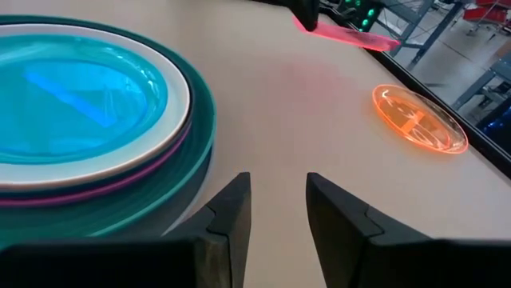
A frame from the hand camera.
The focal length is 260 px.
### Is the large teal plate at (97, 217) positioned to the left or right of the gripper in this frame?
Left

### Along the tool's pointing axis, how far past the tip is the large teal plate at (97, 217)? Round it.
4 cm

